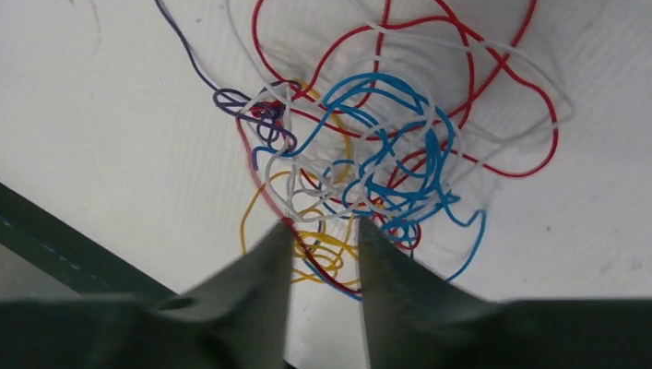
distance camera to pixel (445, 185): 7.7 inches.
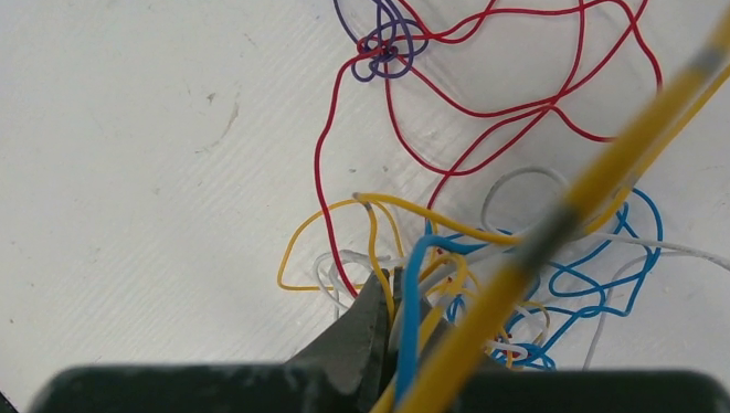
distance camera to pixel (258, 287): 10.2 inches.
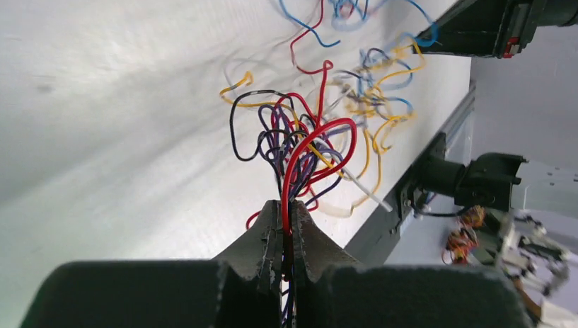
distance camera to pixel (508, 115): 27.7 inches.
